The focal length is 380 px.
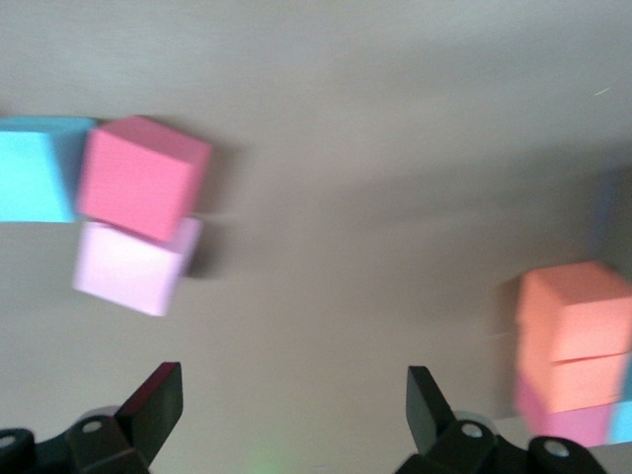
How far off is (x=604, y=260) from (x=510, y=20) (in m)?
0.237

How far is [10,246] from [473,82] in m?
0.405

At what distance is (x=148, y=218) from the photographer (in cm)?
26.0

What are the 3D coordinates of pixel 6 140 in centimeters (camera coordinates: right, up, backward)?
(-19.3, 6.2, -23.4)

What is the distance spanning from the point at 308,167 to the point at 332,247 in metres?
0.075

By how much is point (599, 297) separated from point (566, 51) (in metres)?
0.194

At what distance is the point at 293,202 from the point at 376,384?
0.227 meters

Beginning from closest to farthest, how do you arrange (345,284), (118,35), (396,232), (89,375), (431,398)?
(431,398)
(118,35)
(396,232)
(345,284)
(89,375)

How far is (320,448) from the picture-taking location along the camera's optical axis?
459 mm

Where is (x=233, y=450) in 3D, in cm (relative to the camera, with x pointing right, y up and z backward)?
(-10.3, -25.1, -45.6)

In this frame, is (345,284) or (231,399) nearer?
(345,284)

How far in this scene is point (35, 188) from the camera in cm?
24.8

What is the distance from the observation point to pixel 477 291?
0.367 m

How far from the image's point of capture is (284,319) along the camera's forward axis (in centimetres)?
37.3

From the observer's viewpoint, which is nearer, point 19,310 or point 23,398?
point 19,310

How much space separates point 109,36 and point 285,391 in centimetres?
35.9

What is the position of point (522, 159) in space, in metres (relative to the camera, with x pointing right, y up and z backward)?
(0.166, 0.067, -0.310)

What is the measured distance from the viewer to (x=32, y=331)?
37.0 centimetres

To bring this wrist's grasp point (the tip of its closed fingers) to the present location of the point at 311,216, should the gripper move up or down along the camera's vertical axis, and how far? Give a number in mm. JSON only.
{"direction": "up", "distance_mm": 83}

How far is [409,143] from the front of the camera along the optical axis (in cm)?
30.2

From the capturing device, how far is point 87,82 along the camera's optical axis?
0.901 feet

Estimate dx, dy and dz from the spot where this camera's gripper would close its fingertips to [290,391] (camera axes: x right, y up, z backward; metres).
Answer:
(-0.020, -0.102, -0.252)

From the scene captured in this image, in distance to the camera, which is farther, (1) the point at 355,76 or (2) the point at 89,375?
(2) the point at 89,375

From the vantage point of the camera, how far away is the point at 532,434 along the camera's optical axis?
46.1 centimetres

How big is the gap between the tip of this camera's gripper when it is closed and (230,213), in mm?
192

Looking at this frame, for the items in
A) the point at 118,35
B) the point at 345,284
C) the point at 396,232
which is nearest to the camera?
the point at 118,35

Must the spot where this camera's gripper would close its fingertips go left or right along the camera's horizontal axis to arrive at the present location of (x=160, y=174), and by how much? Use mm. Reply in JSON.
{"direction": "left", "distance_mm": 92}
